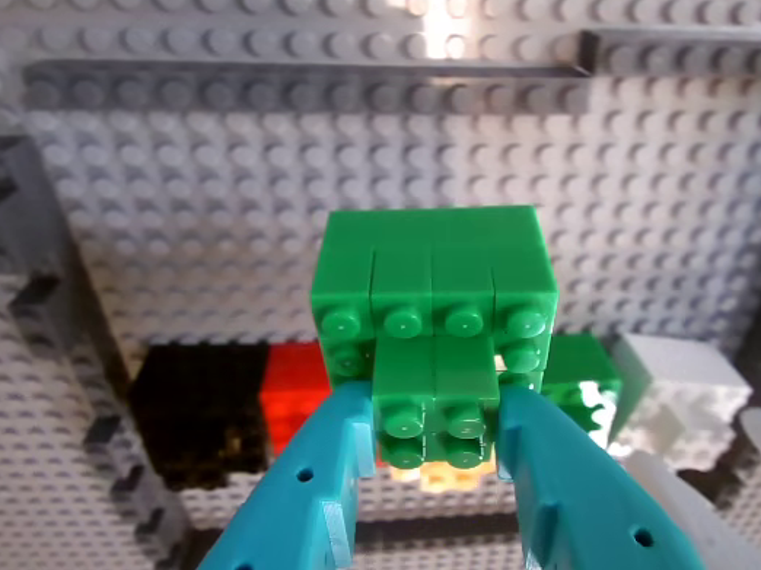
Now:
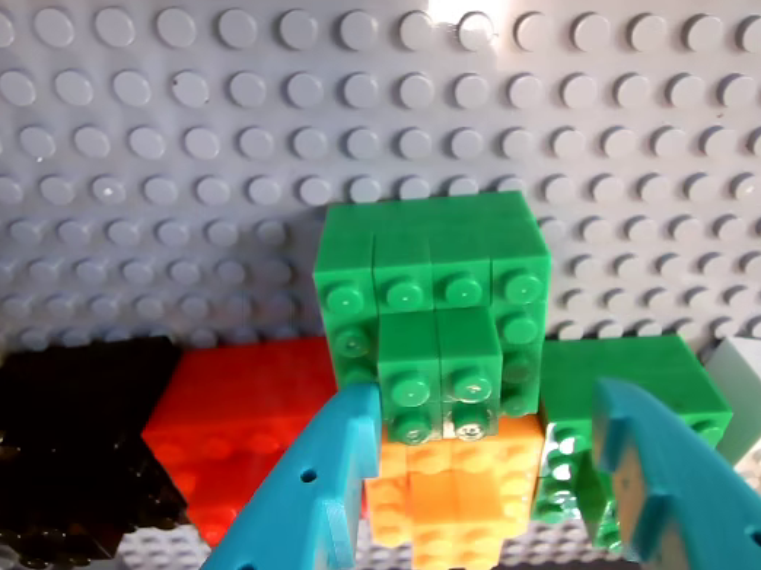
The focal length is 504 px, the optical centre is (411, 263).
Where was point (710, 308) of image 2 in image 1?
[611, 314]
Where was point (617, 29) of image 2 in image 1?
[535, 153]
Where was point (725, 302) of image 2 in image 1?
[619, 310]
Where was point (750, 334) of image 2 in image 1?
[639, 331]
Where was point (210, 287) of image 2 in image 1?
[282, 305]
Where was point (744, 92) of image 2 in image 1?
[613, 185]
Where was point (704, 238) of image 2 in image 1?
[601, 269]
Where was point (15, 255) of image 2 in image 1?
[156, 287]
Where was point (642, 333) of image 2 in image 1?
[568, 331]
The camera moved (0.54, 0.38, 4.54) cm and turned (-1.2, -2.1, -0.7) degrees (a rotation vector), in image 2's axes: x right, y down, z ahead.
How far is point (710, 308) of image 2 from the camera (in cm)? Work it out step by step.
Match in image 1: (611, 314)
Lens distortion: small
Corrected for the turn = (611, 314) rotated by (1.2, 2.1, 0.7) degrees = (632, 307)
Disparity in x = 632 - 710 = -78 px
Pixels from centre = 632 - 411 = 221 px
Depth = (focal length * move right - pixels from centre * move ahead) / disparity = (504 * 0.54 - 221 * 4.54) / (-78) = (272.16 - 1003.34) / (-78) = -731.18 / (-78) = 9.4 cm
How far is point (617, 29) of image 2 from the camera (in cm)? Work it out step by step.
Match in image 1: (535, 153)
Lens distortion: small
Corrected for the turn = (535, 153) rotated by (1.2, 2.1, 0.7) degrees = (557, 142)
Disparity in y = 142 - 29 = 113 px
Pixels from centre = 142 - 263 = -121 px
Depth = (focal length * move down - pixels from centre * move ahead) / disparity = (504 * 0.38 - (-121) * 4.54) / 113 = (191.52 - (-549.34)) / 113 = 740.86 / 113 = 6.6 cm
